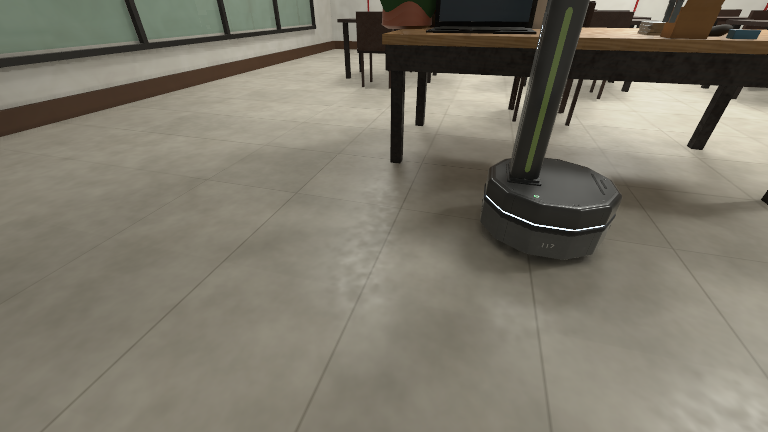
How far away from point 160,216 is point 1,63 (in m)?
2.410

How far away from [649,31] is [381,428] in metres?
2.113

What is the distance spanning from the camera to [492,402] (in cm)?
84.6

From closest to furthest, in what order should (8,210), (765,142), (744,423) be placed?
(744,423), (8,210), (765,142)

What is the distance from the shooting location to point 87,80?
3.145 meters

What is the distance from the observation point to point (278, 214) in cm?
161.6

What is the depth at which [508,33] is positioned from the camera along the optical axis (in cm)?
170.6

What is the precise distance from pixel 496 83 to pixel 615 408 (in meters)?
4.312

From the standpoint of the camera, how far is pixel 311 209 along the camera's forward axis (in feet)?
5.432

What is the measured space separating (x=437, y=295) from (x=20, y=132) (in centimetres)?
370.1

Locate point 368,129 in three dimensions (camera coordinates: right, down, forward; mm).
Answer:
(-132, -734, 2736)

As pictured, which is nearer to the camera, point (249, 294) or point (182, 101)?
point (249, 294)

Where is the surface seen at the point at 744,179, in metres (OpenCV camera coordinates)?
(2.161, -0.219, 1.932)

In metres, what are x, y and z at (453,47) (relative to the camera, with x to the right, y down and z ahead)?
(0.360, -0.873, 1.670)

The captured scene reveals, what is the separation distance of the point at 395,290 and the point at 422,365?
0.993 ft

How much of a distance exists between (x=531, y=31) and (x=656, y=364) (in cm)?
159.8

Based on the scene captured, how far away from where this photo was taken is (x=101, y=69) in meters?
3.246

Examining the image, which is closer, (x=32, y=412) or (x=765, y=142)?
(x=32, y=412)

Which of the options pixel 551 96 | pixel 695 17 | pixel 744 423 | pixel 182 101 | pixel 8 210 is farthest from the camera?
pixel 182 101

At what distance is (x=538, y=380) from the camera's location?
2.939 feet

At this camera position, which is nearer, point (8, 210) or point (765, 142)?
point (8, 210)

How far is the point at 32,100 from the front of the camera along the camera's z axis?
2.781m

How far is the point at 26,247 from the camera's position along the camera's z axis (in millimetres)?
1398
